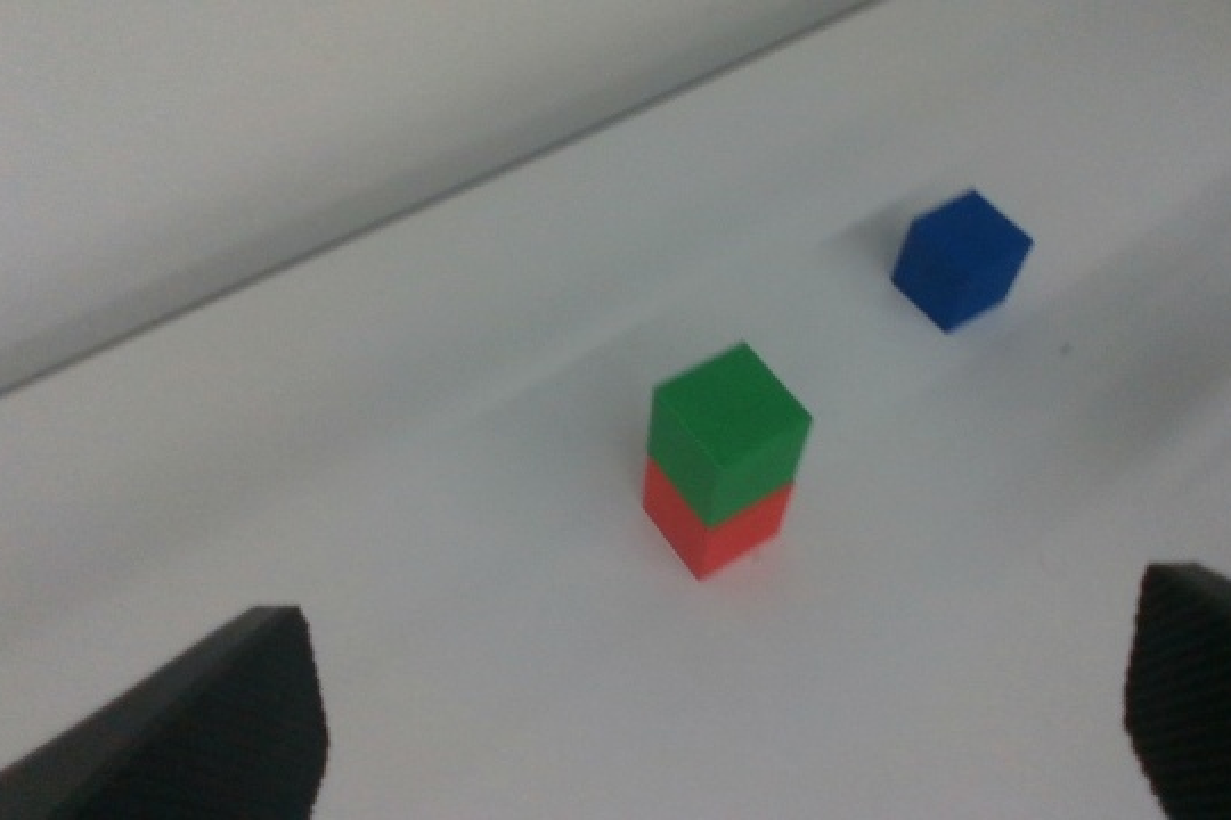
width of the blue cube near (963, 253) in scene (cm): 7
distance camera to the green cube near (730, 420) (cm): 43
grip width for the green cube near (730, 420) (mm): 66
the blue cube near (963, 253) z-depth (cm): 58
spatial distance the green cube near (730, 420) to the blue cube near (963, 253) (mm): 230
